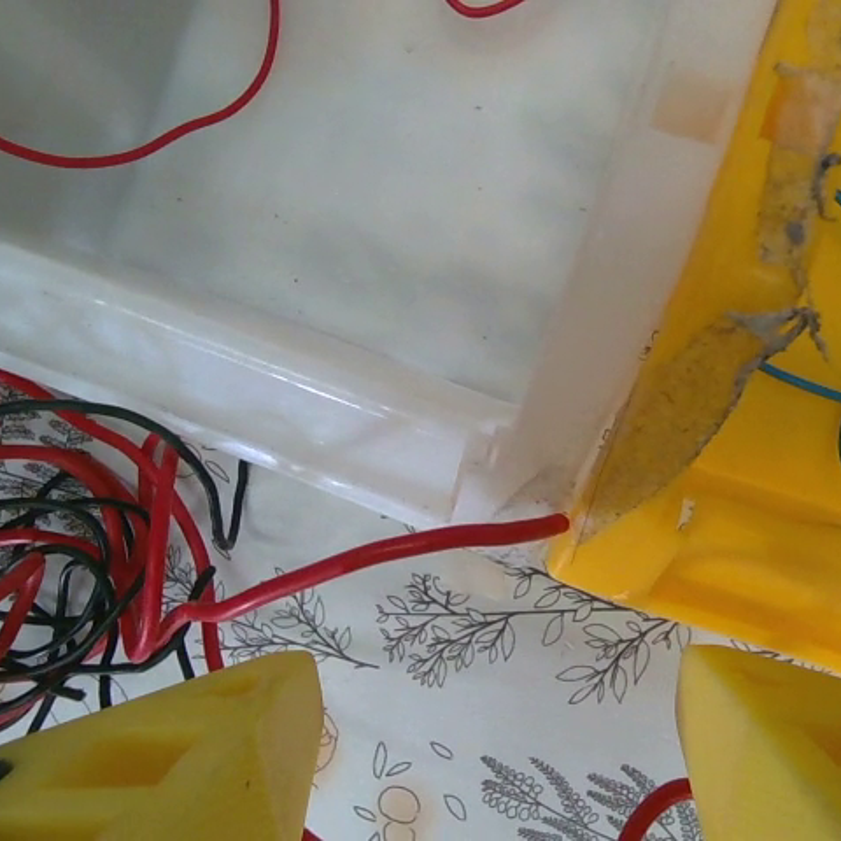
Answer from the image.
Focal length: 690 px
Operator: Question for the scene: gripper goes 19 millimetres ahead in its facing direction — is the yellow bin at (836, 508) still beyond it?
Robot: yes
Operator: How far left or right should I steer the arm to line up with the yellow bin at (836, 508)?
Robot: right: 67 millimetres
